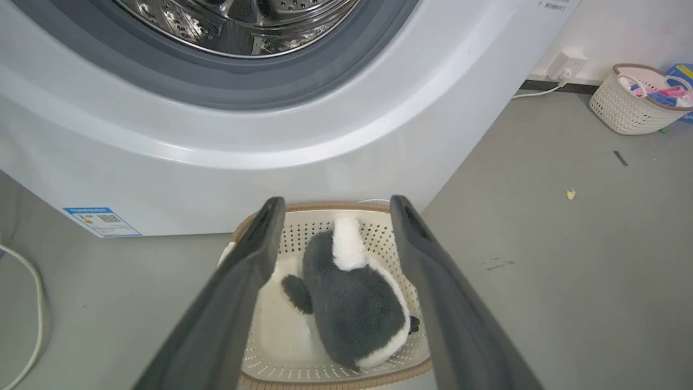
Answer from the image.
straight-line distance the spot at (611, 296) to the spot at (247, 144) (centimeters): 80.6
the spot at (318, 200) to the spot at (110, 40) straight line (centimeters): 30.5
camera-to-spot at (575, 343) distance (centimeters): 48.3
